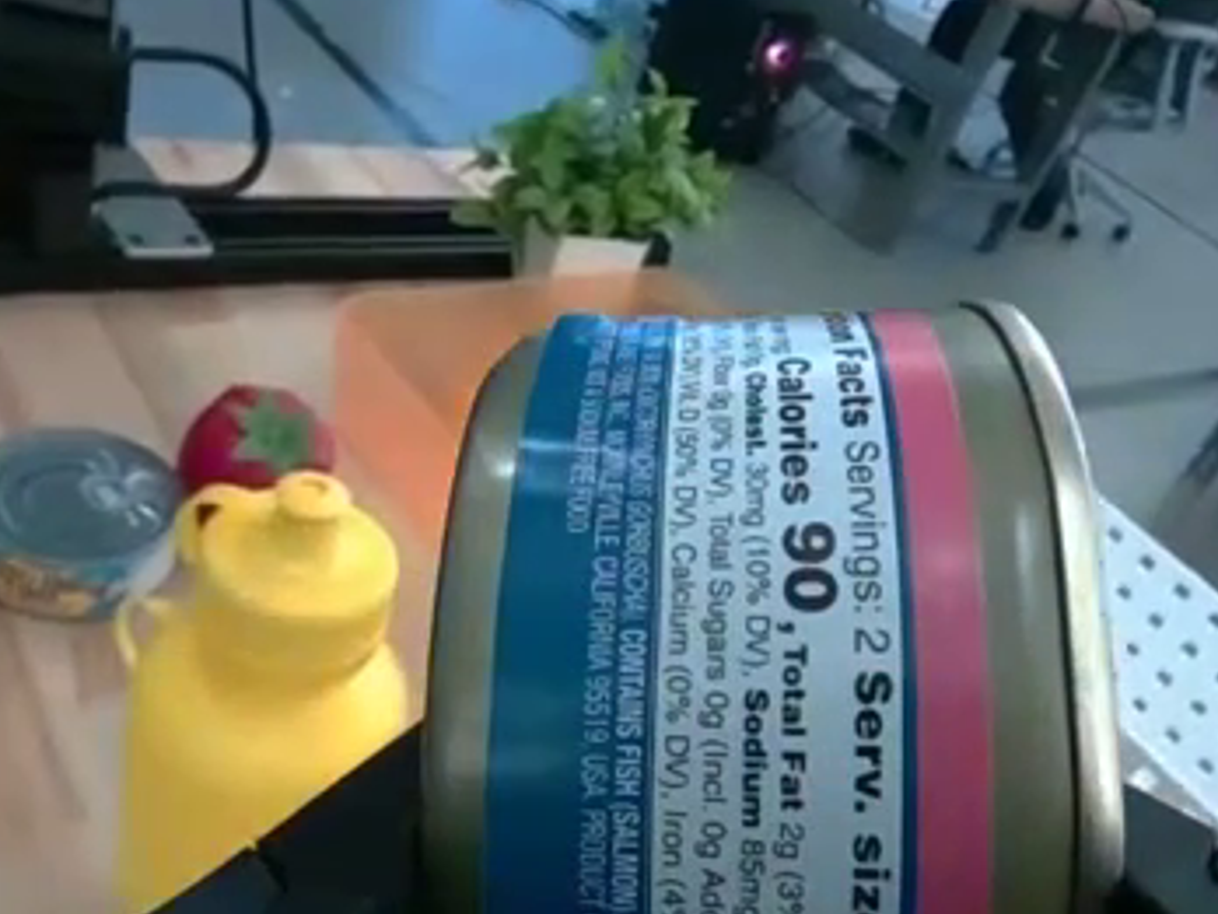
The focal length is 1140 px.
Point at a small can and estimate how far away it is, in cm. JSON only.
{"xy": [775, 779], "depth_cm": 7.1}
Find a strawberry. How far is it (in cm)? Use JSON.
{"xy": [260, 435], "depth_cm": 49.0}
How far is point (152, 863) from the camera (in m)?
0.303
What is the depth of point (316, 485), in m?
0.264
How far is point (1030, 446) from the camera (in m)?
0.079
